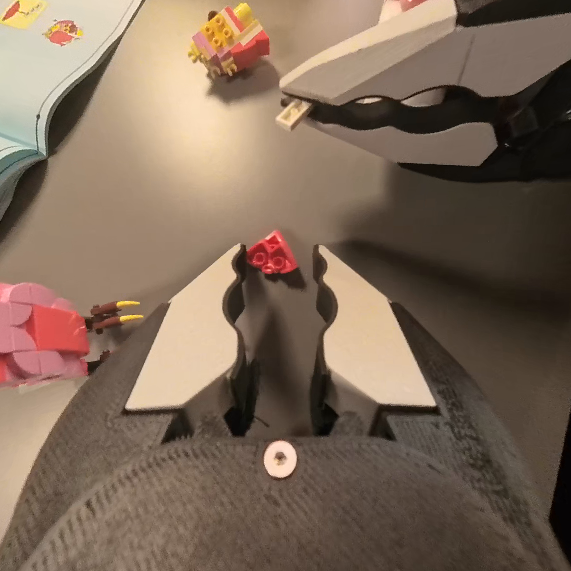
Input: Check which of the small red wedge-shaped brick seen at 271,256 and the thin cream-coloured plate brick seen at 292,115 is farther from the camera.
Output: the small red wedge-shaped brick
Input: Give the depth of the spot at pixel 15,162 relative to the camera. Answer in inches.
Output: 6.5 inches
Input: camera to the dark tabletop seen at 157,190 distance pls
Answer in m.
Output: 0.168 meters
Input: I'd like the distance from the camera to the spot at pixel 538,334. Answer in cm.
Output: 13.8 centimeters
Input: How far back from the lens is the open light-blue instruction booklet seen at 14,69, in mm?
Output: 182 millimeters
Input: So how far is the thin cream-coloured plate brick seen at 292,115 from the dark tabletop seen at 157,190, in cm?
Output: 10.2 centimeters
